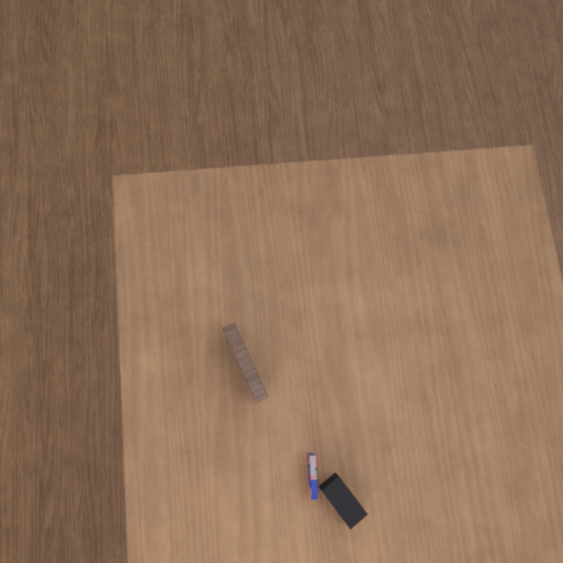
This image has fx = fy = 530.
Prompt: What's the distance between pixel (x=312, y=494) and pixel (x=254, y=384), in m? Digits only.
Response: 0.17

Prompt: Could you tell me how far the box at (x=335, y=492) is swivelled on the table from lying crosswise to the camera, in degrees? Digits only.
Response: 52

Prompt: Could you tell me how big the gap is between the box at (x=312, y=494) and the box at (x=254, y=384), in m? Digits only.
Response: 0.10

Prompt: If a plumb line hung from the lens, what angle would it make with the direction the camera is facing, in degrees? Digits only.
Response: 12

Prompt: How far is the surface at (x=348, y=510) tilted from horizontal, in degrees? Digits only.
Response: 0

